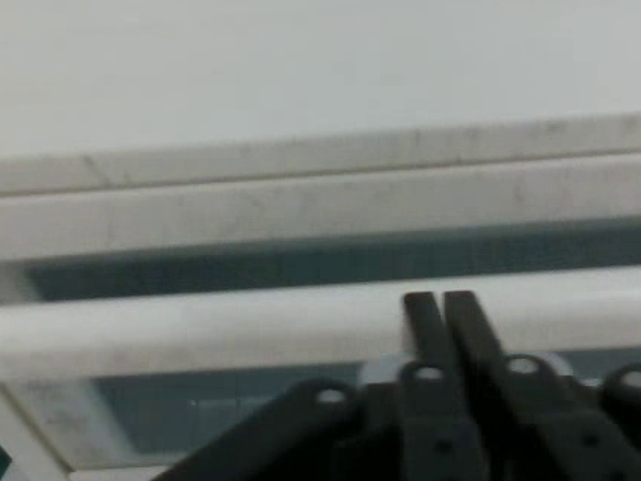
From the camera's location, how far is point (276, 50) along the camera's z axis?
27.8 cm

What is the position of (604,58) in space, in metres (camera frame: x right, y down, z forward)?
(0.081, -0.052, 0.263)

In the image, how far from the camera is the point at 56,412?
1.325ft

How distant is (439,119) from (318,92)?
0.120ft

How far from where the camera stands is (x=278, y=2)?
0.957 ft

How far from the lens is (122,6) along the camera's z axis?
0.299 metres

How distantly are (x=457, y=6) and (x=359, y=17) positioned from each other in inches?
1.19

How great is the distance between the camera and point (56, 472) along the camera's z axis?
44.1 centimetres

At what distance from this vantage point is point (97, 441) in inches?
16.73

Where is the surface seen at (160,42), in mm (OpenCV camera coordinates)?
(-50, -62, 286)

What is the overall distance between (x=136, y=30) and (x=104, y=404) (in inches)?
7.24

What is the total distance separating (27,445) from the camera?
42.0 cm

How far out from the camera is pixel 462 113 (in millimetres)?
255

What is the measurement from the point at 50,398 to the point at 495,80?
0.794 feet

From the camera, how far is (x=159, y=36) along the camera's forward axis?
0.944 feet

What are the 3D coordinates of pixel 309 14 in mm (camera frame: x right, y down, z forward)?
(-3, -71, 287)
